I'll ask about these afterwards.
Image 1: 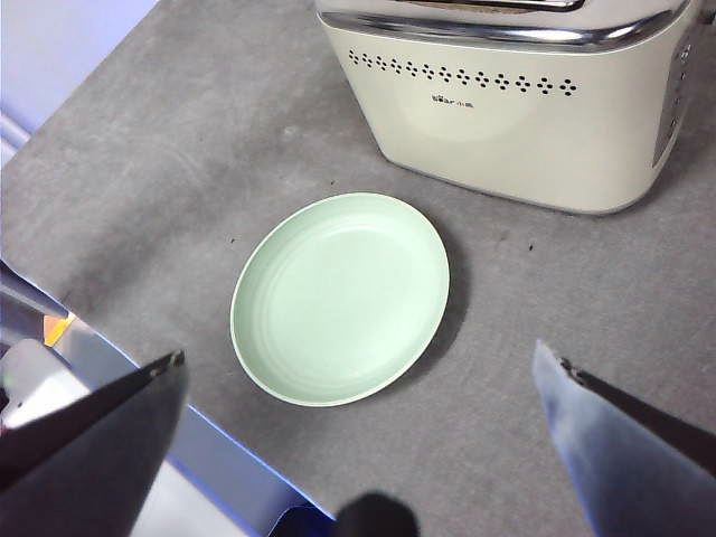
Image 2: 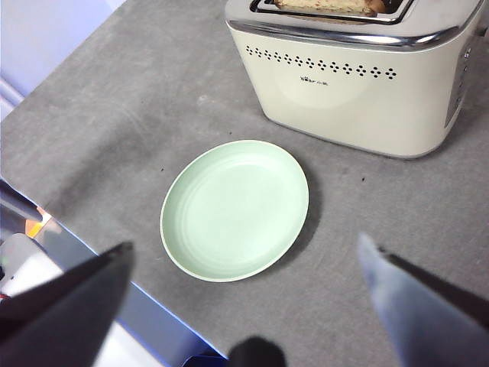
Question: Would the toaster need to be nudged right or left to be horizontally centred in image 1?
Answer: left

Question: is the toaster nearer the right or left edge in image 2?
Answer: right

